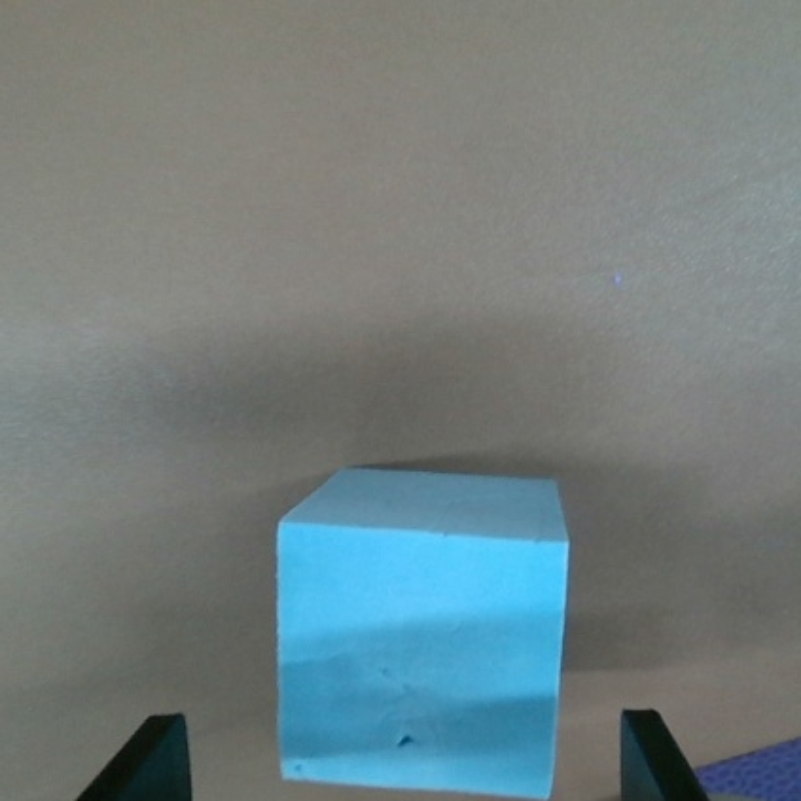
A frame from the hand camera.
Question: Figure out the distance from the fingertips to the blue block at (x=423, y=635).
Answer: 3.3 cm

